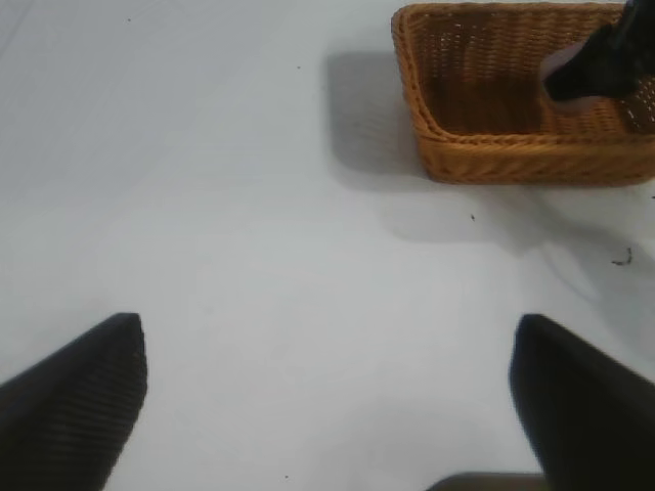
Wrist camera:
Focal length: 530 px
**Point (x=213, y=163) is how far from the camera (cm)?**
About 43.5 cm

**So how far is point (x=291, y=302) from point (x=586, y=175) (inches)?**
About 10.2 in

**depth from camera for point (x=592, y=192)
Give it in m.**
About 0.444 m

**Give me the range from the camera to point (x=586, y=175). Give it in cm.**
About 42.9 cm

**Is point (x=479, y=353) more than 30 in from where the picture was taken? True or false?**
False

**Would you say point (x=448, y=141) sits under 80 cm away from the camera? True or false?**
True

